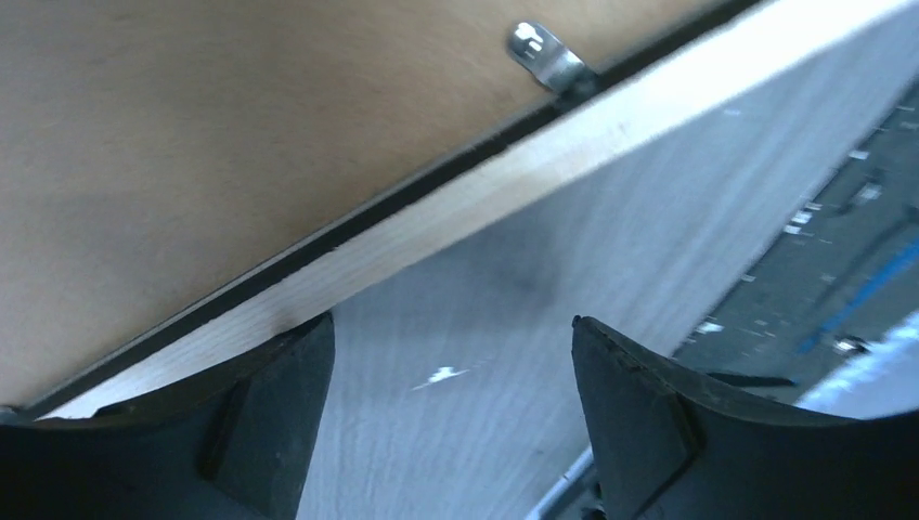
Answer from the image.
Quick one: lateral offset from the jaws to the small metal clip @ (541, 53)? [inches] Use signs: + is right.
+0.8

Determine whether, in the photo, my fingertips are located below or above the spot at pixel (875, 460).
above

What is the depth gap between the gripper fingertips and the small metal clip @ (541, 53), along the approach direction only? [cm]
1.1

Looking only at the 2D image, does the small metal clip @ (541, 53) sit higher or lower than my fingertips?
higher

